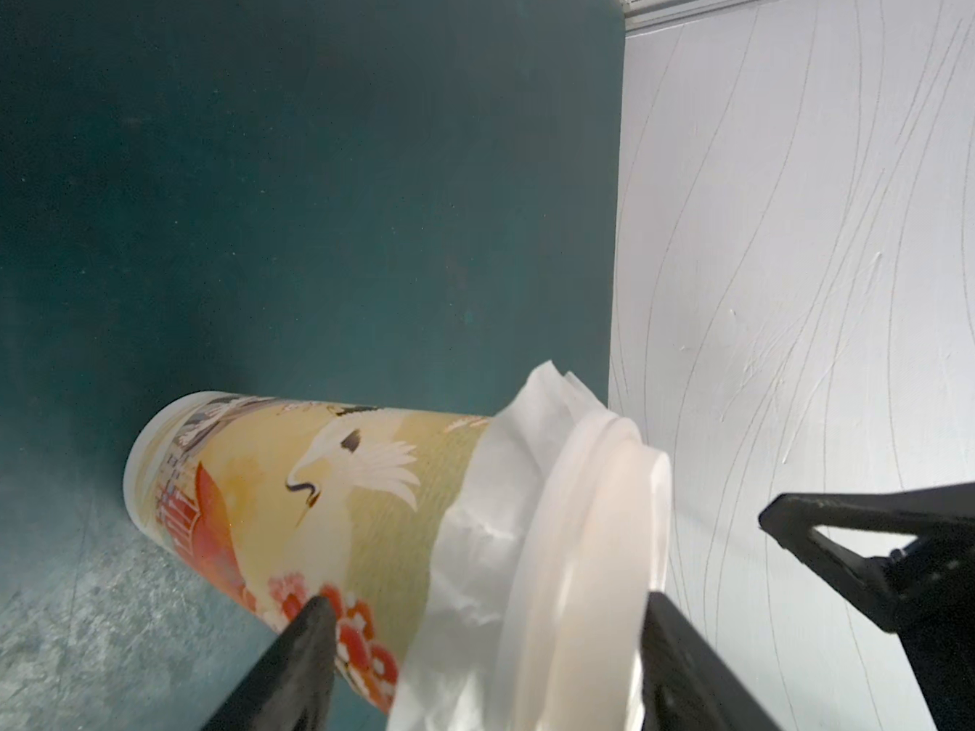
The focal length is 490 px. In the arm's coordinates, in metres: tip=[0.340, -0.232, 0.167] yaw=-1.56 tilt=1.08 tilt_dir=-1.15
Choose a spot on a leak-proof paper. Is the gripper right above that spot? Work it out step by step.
Leak-proof paper: at (474, 533)
Spot straight below the gripper: (486, 631)
Offset right in the picture ≈ -0.003 m
Offset up in the picture ≈ 0.019 m
Picture right, in the arm's axes = (cos(yaw), sin(yaw)) = (cos(-1.56), sin(-1.56)) = (0.011, -1.000)
Picture up, in the arm's axes = (-sin(yaw), cos(yaw)) = (1.000, 0.011)
Move = offset right · picture right + offset up · picture up = -0.003 · (0.011, -1.000) + 0.019 · (1.000, 0.011) = (0.019, 0.003) m
Goal = tip + move = (0.340, -0.232) + (0.019, 0.003) = (0.359, -0.229) m
Length of the move = √(0.019² + 0.003²) = 0.019 m
Lined up (within 0.02 m)? 0.019 < 0.02, so yes
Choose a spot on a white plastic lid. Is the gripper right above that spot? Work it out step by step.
White plastic lid: at (593, 533)
Spot straight below the gripper: (486, 631)
Offset right in the picture ≈ 0.007 m
Offset up in the picture ≈ 0.020 m
Picture right, in the arm's axes = (cos(yaw), sin(yaw)) = (cos(-1.56), sin(-1.56)) = (0.011, -1.000)
Picture up, in the arm's axes = (-sin(yaw), cos(yaw)) = (1.000, 0.011)
Move = offset right · picture right + offset up · picture up = 0.007 · (0.011, -1.000) + 0.020 · (1.000, 0.011) = (0.020, -0.007) m
Goal = tip + move = (0.340, -0.232) + (0.020, -0.007) = (0.360, -0.239) m
Length of the move = √(0.020² + (-0.007)²) = 0.021 m
Lined up (within 0.02 m)? 0.021 ≥ 0.02, so no
